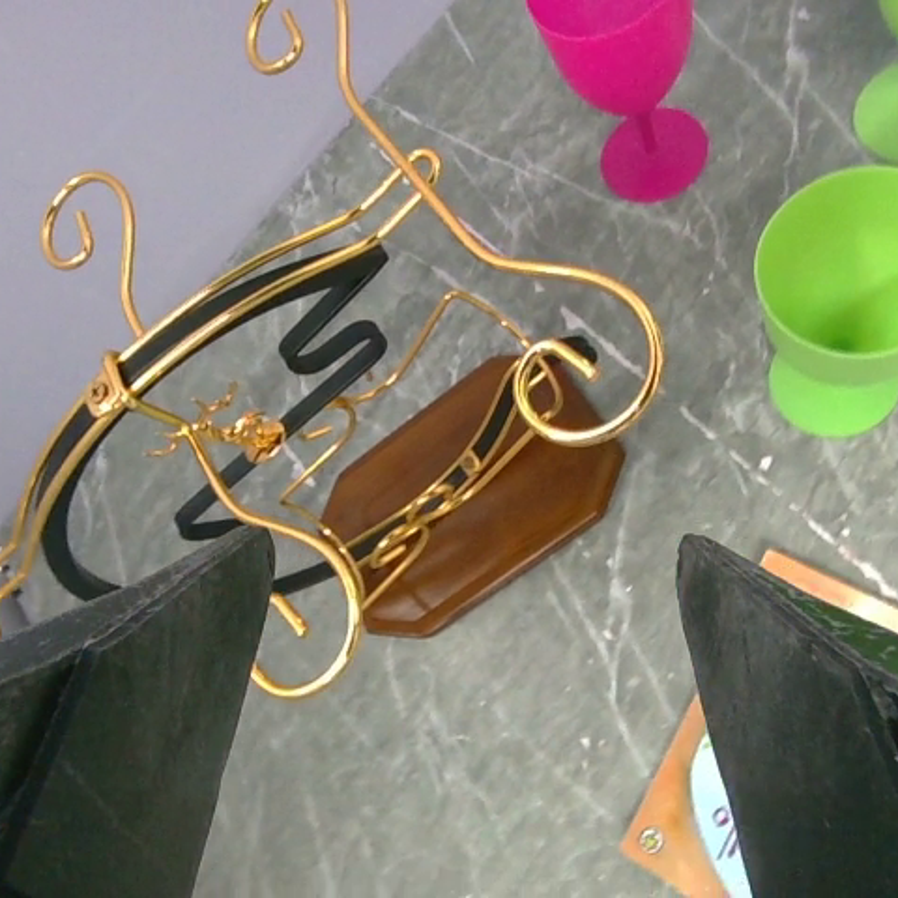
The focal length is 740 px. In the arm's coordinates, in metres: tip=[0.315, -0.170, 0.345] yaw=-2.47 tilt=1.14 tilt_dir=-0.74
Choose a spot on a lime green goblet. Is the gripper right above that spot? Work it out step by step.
Lime green goblet: at (869, 260)
Where the gripper would land: (670, 609)
Error right in the image ≈ 0.117 m
Error up in the image ≈ 0.162 m
Image right, in the arm's axes = (cos(yaw), sin(yaw)) = (cos(-2.47), sin(-2.47)) = (-0.783, -0.622)
Image up, in the arm's axes = (-sin(yaw), cos(yaw)) = (0.622, -0.783)
Move = error right × image right + error up × image up = 0.117 × (-0.783, -0.622) + 0.162 × (0.622, -0.783) = (0.009, -0.200) m
Target = tip + move = (0.315, -0.170) + (0.009, -0.200) = (0.324, -0.370) m
Length of the move = √(0.009² + (-0.200)²) = 0.200 m
Lined up (within 0.02 m)? 0.200 ≥ 0.02, so no
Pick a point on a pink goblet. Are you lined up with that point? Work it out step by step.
Pink goblet: at (620, 51)
Where the gripper would land: (670, 609)
Error right in the image ≈ 0.009 m, ignoring height (the point only appears left of the landing spot because of the viewpoint)
Error up in the image ≈ 0.272 m
Image right, in the arm's axes = (cos(yaw), sin(yaw)) = (cos(-2.47), sin(-2.47)) = (-0.783, -0.622)
Image up, in the arm's axes = (-sin(yaw), cos(yaw)) = (0.622, -0.783)
Move = error right × image right + error up × image up = 0.009 × (-0.783, -0.622) + 0.272 × (0.622, -0.783) = (0.162, -0.219) m
Target = tip + move = (0.315, -0.170) + (0.162, -0.219) = (0.477, -0.389) m
Length of the move = √(0.162² + (-0.219)²) = 0.272 m
Lined up (within 0.02 m)? 0.272 ≥ 0.02, so no
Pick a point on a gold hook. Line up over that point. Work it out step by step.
Gold hook: at (51, 216)
Where the gripper would land: (670, 609)
Error right in the image ≈ -0.236 m
Error up in the image ≈ 0.168 m
Image right, in the arm's axes = (cos(yaw), sin(yaw)) = (cos(-2.47), sin(-2.47)) = (-0.783, -0.622)
Image up, in the arm's axes = (-sin(yaw), cos(yaw)) = (0.622, -0.783)
Move = error right × image right + error up × image up = -0.236 × (-0.783, -0.622) + 0.168 × (0.622, -0.783) = (0.289, 0.015) m
Target = tip + move = (0.315, -0.170) + (0.289, 0.015) = (0.604, -0.155) m
Length of the move = √(0.289² + 0.015²) = 0.289 m
Lined up already (within 0.02 m)? 0.289 ≥ 0.02, so no
